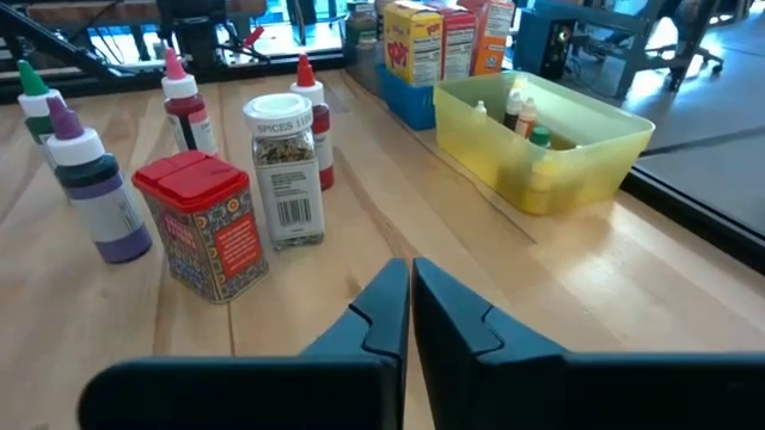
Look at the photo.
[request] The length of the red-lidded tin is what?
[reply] About 3.9 inches, I think.
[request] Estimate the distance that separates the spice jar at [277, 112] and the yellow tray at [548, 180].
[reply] I get 8.4 inches.
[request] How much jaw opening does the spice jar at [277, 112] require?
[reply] The spice jar at [277, 112]: about 1.6 inches.
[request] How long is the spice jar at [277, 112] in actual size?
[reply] Somewhere around 4.4 inches.
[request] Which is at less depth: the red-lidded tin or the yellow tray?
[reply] The nearer one is the red-lidded tin.
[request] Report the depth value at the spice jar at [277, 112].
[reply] That's 9.6 inches.
